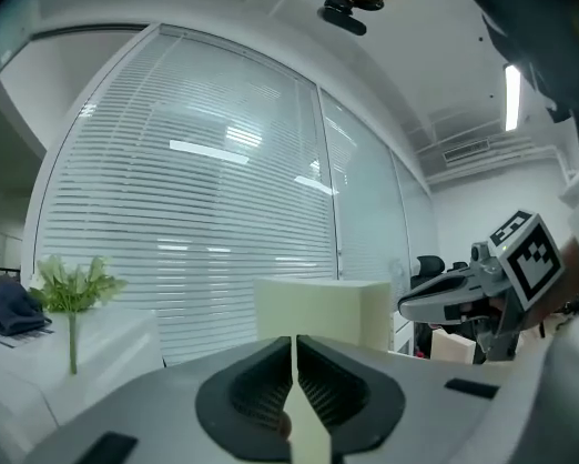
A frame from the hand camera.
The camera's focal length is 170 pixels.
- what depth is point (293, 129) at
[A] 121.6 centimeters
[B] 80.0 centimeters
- B
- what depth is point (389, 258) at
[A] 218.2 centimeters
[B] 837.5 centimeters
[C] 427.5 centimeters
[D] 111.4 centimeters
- D
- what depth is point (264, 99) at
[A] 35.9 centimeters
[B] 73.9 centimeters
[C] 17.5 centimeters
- B
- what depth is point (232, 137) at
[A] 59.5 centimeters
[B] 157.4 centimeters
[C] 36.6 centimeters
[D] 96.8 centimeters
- A
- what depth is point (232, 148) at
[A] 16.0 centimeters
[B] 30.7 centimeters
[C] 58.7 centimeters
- C
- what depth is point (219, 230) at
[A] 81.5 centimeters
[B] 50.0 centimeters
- B
